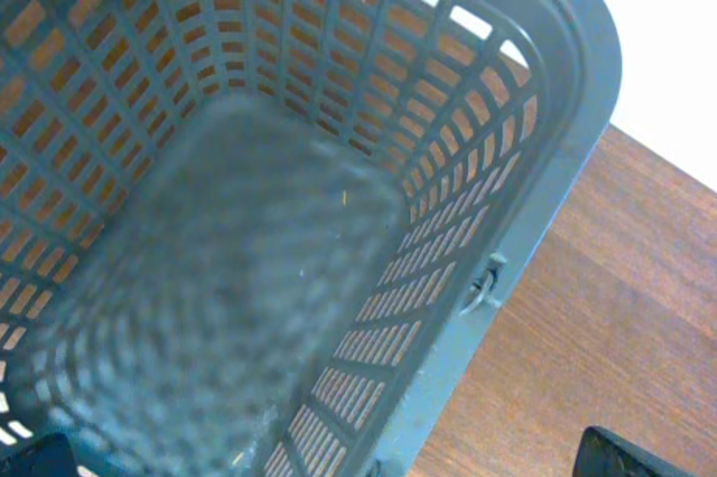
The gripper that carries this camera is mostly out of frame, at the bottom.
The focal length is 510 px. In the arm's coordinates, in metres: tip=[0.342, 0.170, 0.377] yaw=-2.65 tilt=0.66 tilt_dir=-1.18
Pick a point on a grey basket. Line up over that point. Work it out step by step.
Grey basket: at (14, 103)
Spot straight below the gripper: (295, 399)
Error right in the picture ≈ -0.174 m
Error up in the picture ≈ 0.175 m
Picture right, in the arm's axes = (cos(yaw), sin(yaw)) = (cos(-2.65), sin(-2.65)) = (-0.882, -0.472)
Picture up, in the arm's axes = (-sin(yaw), cos(yaw)) = (0.472, -0.882)
Move = error right × picture right + error up × picture up = -0.174 × (-0.882, -0.472) + 0.175 × (0.472, -0.882) = (0.236, -0.072) m
Target = tip + move = (0.342, 0.170) + (0.236, -0.072) = (0.578, 0.098) m
Distance to move = √(0.236² + (-0.072)²) = 0.247 m
Lined up before moving (within 0.02 m)? 0.247 ≥ 0.02, so no
